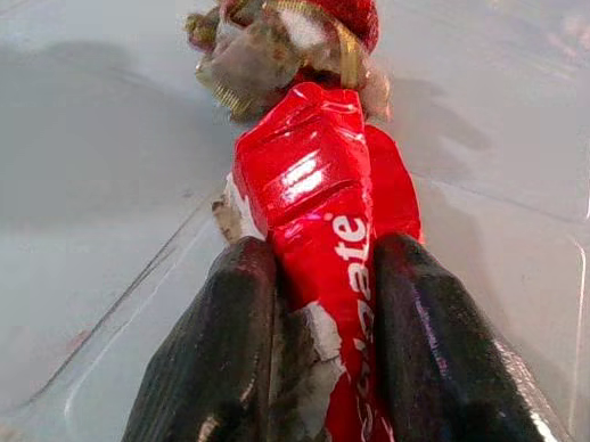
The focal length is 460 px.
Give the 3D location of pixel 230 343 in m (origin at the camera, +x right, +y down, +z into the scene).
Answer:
(-0.009, 0.017, 0.065)

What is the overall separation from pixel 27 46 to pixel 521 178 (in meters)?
0.186

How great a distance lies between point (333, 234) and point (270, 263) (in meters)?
0.016

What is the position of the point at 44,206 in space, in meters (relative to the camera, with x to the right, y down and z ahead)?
(-0.067, -0.004, 0.123)

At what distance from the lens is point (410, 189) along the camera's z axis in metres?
0.122

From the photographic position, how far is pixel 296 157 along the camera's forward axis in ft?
0.353

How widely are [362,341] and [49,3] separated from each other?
197 millimetres

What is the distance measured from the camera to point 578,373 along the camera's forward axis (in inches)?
4.38

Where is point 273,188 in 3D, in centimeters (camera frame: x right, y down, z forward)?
(-0.5, -0.7, 10.3)

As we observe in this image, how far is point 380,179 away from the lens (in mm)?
122

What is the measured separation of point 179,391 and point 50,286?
65 mm

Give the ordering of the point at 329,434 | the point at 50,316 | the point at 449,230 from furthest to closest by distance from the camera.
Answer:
the point at 449,230 → the point at 50,316 → the point at 329,434

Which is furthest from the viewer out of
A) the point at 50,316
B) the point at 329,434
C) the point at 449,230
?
the point at 449,230

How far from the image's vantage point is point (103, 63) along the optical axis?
0.172 m

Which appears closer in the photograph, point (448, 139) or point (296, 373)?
point (296, 373)

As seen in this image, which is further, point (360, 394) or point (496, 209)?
point (496, 209)

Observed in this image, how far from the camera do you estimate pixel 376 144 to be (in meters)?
0.129

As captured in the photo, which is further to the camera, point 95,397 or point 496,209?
point 496,209

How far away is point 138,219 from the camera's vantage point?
0.125 meters

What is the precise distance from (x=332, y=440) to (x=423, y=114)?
5.33 inches

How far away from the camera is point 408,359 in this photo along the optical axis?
70 millimetres

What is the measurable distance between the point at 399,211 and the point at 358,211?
0.081 ft

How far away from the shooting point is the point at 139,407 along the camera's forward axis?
0.200ft
